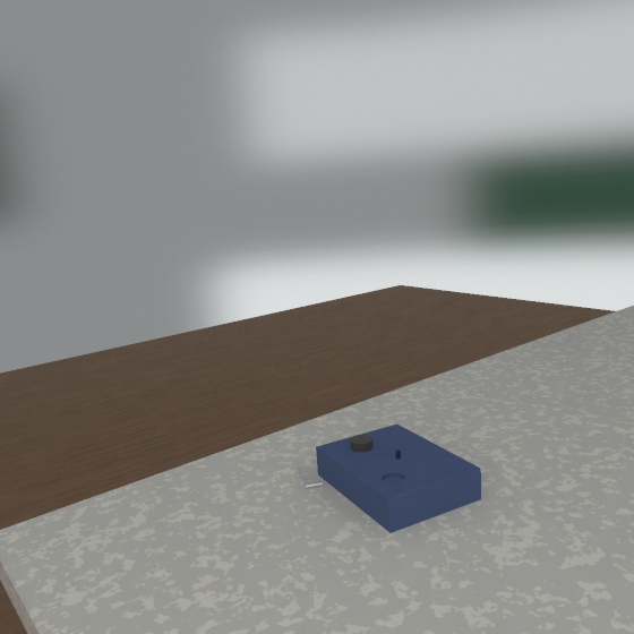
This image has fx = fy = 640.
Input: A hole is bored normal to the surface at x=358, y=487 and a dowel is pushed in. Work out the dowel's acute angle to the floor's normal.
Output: approximately 90°
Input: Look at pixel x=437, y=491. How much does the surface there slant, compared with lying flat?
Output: approximately 90°
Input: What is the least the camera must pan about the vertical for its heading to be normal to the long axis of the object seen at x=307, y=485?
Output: approximately 76°
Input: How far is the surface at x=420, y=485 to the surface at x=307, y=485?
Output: approximately 4 inches
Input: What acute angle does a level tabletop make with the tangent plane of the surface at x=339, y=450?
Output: approximately 0°
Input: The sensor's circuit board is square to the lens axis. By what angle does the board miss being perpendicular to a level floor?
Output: approximately 12°
